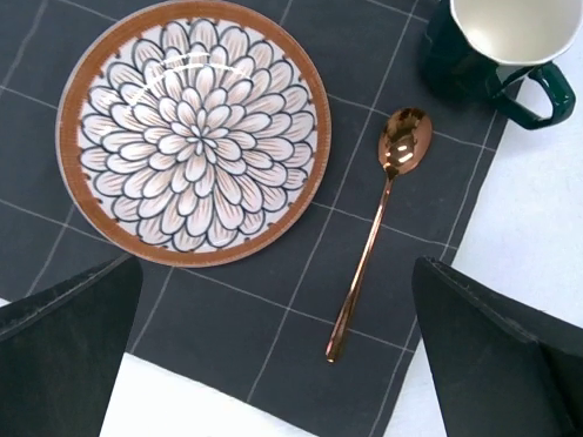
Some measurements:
What's the spatial distance between the dark green mug at pixel column 506, row 22 and the copper spoon at pixel column 375, row 228? Answer in a sentence. That's roughly 6.6 inches.
What's the spatial distance between the surface at column 400, row 342 and the surface at column 64, row 103? Answer in a sentence. That's roughly 12.4 inches.
What's the spatial distance between the surface at column 375, row 179 and the flower-patterned plate at pixel column 193, row 132? Answer in a sentence. That's roughly 6.0 inches.
What's the spatial distance between the surface at column 491, row 86 and the surface at column 440, row 122? Answer in a sentence. That's roughly 2.4 inches.
What's the spatial distance between the surface at column 333, row 243 and the surface at column 268, row 385? Answer in a sentence. That's roughly 4.8 inches.
I want to know how far the flower-patterned plate at pixel column 193, row 132 is from the camera. Tell me briefly. Roughly 14.5 inches from the viewpoint.
Quick one: the dark green mug at pixel column 506, row 22 nearer the lens than the copper spoon at pixel column 375, row 228? Yep
Depth to the surface at column 440, row 122, please. Tell me briefly. 14.7 inches or so.
